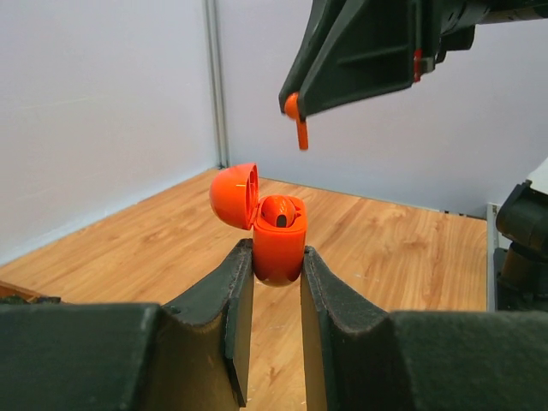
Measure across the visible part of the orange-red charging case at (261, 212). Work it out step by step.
Real size ≈ 4.7 cm
Opposite edges: (232, 167), (300, 270)
Size in the image = √((300 - 232)² + (270 - 167)²) = 123 px
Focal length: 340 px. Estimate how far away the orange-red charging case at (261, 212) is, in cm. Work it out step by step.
Depth = focal length · real size / size in the image = 340 · 4.7 / 123 = 13.0 cm
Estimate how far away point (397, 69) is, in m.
0.208
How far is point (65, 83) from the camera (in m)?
0.611
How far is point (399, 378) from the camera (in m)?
0.031
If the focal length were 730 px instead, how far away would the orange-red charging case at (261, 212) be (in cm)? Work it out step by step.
Depth = focal length · real size / size in the image = 730 · 4.7 / 123 = 27.9 cm
